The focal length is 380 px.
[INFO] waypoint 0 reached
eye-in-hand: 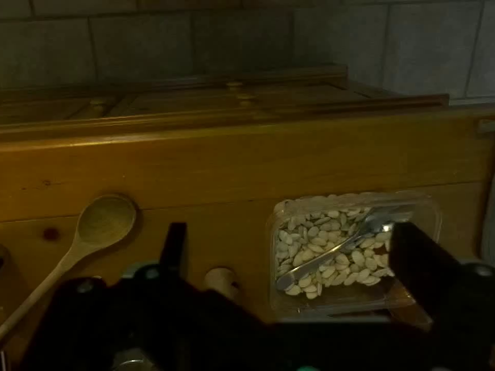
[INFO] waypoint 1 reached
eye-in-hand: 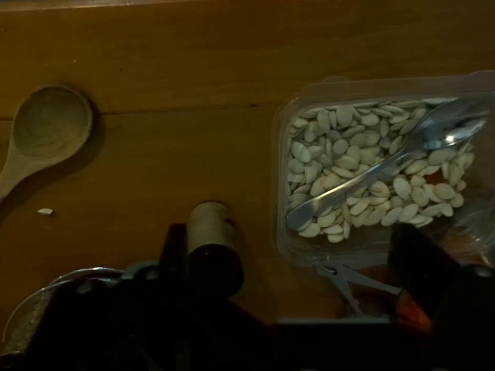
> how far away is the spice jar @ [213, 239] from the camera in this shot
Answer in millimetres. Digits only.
281
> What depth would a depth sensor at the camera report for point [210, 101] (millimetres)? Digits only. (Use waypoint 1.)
313
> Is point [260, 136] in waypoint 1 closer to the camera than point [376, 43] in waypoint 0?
yes
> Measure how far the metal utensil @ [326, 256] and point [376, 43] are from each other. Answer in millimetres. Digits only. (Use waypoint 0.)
1052
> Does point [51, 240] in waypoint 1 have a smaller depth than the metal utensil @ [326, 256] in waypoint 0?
yes
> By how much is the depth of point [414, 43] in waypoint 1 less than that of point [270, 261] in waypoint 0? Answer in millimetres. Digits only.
99
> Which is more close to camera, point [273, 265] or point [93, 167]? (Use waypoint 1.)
point [93, 167]
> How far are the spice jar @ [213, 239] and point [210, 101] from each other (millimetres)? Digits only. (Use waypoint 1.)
115
